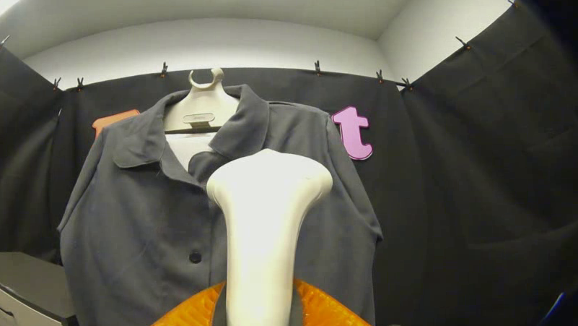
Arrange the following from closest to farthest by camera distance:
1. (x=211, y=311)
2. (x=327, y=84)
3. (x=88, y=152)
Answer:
1. (x=211, y=311)
2. (x=88, y=152)
3. (x=327, y=84)

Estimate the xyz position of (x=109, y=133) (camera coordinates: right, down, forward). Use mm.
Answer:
(-297, -66, 312)

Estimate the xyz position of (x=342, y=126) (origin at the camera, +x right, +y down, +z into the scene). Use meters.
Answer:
(0.252, -0.199, 1.080)

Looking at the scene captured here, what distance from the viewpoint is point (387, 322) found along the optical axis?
0.802 m

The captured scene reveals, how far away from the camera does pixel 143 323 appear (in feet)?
0.614

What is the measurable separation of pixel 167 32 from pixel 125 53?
1.436 feet

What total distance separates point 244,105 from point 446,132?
1077 millimetres

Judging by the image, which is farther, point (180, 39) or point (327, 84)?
point (180, 39)

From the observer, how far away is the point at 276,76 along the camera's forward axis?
43.48 inches

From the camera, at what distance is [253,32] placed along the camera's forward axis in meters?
1.810

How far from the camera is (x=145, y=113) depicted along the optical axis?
12.85 inches

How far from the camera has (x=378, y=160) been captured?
1060 mm

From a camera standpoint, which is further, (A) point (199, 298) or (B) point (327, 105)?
(B) point (327, 105)

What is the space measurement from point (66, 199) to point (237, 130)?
108.9 centimetres

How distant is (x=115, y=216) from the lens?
0.799ft

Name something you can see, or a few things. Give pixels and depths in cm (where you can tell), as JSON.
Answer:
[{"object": "steamer", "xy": [260, 239], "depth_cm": 12.0}, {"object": "hanger", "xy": [201, 112]}, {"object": "hanging shirt", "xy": [141, 231], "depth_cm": 24.0}]

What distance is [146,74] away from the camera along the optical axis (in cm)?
99.9

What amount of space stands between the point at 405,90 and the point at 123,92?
5.211 ft
